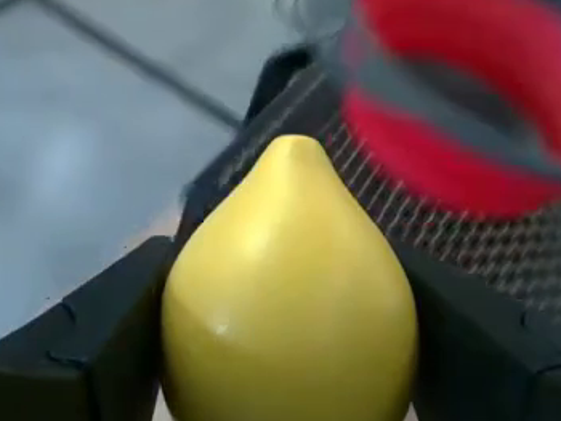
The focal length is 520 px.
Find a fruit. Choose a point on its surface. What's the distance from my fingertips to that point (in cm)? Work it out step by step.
Where the fingertips would meet: at (280, 273), depth ≈ 11.0 cm
Fruit: at (290, 324), depth ≈ 7.1 cm
Ahead = object depth - fingertip depth = 7.1 - 11.0 = -3.9 cm
Right of the fingertips ≈ -0.2 cm
Down from the fingertips ≈ 0.0 cm
Distance = √(ahead² + right² + down²) = √((-3.9)² + (-0.2)² + 0.0²) = 3.9 cm
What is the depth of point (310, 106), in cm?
32.2
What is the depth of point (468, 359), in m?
0.075
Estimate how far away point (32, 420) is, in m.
0.048
